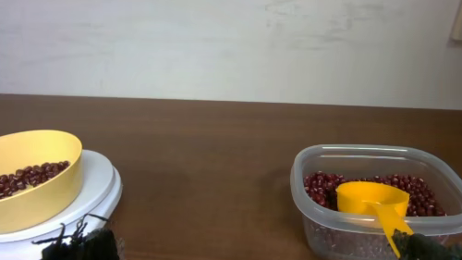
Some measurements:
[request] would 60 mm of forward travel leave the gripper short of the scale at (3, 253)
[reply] Yes.
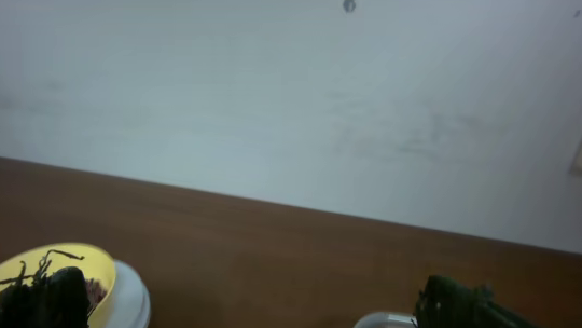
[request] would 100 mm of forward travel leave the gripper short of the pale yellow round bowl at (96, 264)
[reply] Yes.
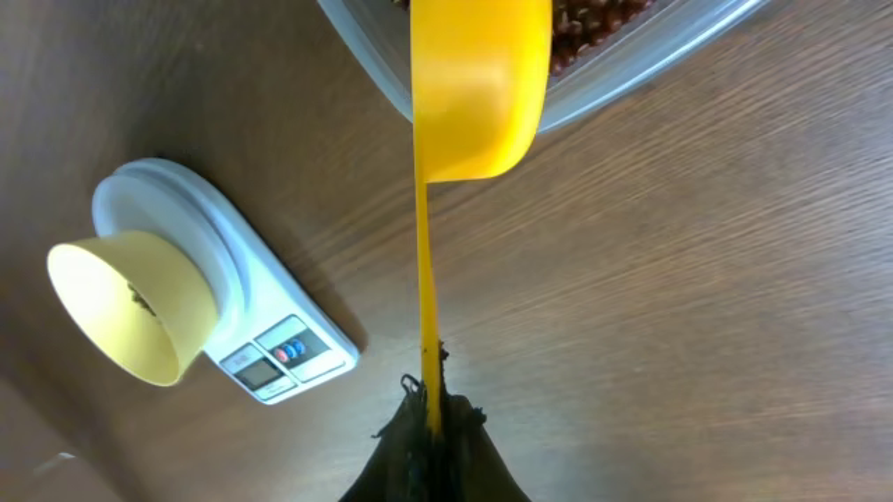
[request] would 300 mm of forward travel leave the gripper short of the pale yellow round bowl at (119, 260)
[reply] No.
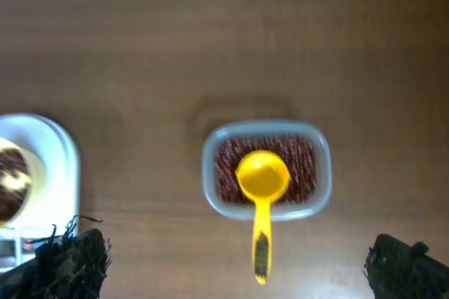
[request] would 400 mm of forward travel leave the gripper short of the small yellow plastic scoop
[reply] No.
